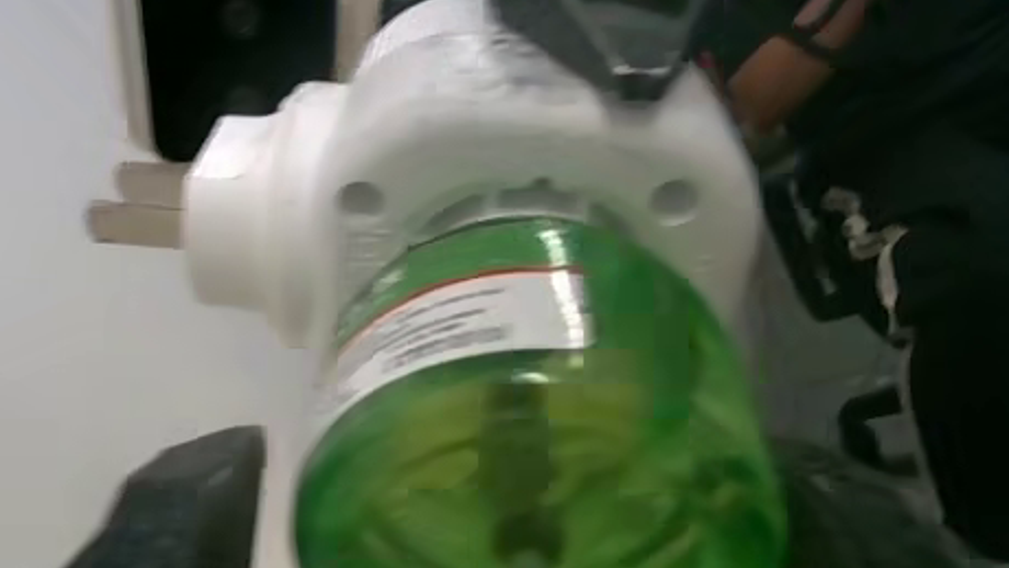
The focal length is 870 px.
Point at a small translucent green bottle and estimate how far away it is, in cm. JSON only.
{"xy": [542, 505], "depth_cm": 7.5}
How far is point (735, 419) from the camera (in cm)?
7.7
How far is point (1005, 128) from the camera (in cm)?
89.8
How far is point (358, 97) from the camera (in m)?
0.106
